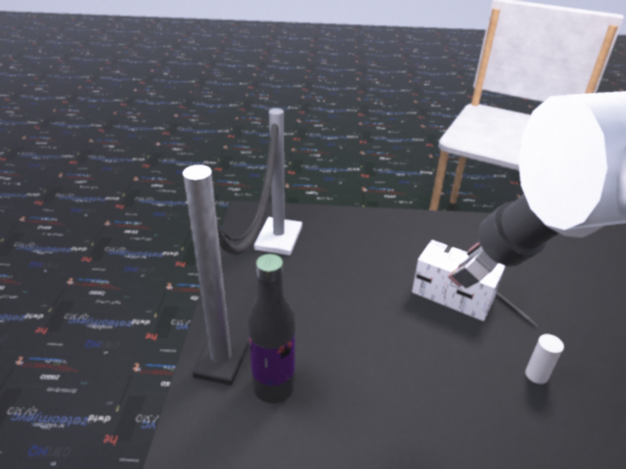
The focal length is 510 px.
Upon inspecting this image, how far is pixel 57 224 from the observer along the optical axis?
2098 millimetres

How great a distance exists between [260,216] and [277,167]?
0.356 feet

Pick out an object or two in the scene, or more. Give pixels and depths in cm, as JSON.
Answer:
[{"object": "bottle", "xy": [272, 334], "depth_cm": 62.3}, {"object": "box", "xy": [445, 290], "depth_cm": 85.0}, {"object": "cylinder", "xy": [544, 359], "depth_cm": 71.6}]

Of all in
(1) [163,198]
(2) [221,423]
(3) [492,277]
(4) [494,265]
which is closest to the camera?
(4) [494,265]

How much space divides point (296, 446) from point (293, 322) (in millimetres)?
163

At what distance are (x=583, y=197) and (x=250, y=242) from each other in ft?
1.660

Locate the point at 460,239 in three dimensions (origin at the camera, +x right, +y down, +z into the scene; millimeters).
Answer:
(294, 11, 1017)

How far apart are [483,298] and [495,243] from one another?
301 mm

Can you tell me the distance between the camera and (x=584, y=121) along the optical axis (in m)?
0.382

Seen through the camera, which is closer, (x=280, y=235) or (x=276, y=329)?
(x=276, y=329)

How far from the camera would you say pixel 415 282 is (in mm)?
877

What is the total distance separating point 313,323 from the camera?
0.828m

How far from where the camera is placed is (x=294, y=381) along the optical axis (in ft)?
2.419

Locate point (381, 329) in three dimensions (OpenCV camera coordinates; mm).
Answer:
(111, 154, 821)

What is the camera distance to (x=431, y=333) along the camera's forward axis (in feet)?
2.680

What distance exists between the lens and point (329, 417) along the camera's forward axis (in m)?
0.692

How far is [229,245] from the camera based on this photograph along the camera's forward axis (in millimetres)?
692

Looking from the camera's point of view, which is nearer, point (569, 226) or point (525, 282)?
point (569, 226)
